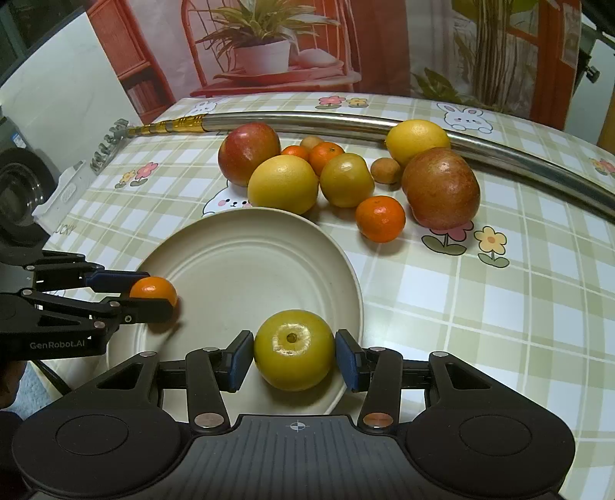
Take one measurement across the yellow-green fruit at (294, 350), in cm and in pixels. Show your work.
True size ≈ 4.0 cm
Edges: (294, 309), (294, 392)
Apparent size = 392 − 309 = 83 px
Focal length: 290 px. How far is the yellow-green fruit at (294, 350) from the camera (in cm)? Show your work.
Depth = focal length × true size / apparent size = 290 × 4.0 / 83 = 14.0 cm
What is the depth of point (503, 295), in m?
0.171
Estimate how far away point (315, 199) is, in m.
0.233
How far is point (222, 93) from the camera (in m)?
0.652
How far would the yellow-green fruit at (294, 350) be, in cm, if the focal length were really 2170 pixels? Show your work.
Depth = focal length × true size / apparent size = 2170 × 4.0 / 83 = 104.6 cm
